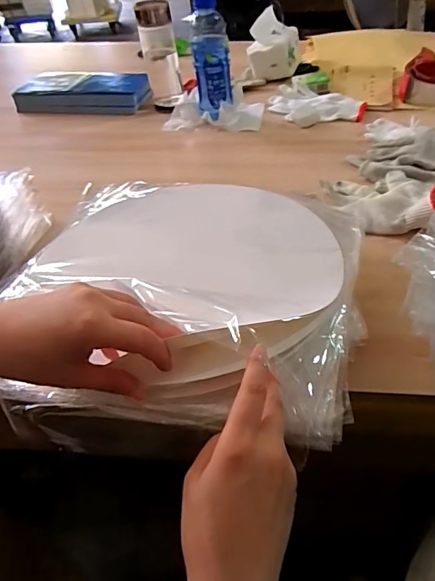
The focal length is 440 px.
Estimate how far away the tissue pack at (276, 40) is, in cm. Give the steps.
Edge pixels: (269, 7), (269, 81)
Physical size ≈ 17.4 cm
Size in the image = 81 − 7 = 74 px
Depth = focal length × physical size ÷ size in the image = 440 × 17.4 ÷ 74 = 103.5 cm
